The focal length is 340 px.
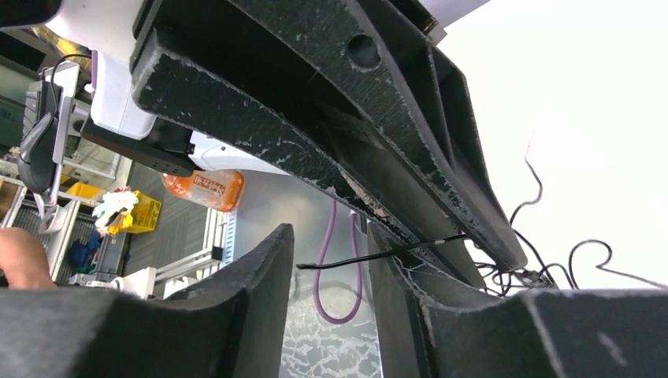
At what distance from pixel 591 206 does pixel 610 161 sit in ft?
0.170

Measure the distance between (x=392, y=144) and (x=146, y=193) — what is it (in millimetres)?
3769

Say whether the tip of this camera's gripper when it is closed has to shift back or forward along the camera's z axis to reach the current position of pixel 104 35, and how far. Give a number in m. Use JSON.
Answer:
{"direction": "forward", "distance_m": 0.051}

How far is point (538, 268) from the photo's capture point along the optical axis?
0.363m

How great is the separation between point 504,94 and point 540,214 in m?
0.175

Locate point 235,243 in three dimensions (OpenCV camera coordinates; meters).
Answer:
(-0.206, 0.114, 0.727)

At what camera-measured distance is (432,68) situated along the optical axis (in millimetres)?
119

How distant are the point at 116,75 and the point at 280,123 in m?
0.249

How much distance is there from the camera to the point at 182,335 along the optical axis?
48 mm

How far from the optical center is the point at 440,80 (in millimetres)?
135

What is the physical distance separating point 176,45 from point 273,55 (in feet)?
0.085

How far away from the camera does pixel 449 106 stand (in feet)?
0.436

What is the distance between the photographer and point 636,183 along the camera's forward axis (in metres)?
0.335

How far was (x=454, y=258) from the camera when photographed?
11.4 cm

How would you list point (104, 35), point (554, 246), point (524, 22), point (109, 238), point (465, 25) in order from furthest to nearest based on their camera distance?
point (109, 238) → point (465, 25) → point (524, 22) → point (554, 246) → point (104, 35)

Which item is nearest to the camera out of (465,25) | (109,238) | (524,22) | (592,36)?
(592,36)

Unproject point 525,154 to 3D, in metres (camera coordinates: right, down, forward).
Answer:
(0.235, -0.043, 0.412)

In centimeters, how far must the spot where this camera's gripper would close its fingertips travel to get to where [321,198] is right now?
46.0

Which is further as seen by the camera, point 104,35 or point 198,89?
point 104,35

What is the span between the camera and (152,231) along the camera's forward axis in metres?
3.007

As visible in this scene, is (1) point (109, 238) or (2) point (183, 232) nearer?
(2) point (183, 232)

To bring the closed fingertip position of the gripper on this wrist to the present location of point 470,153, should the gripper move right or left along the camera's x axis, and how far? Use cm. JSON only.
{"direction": "right", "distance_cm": 5.2}

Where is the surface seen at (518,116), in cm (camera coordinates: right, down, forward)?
(23.9, -9.5, 43.3)

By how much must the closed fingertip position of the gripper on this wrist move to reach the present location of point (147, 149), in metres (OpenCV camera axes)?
(-0.207, -0.063, 0.233)

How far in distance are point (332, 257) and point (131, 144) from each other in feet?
1.065

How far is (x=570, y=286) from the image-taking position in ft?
1.119

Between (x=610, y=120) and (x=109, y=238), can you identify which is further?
(x=109, y=238)
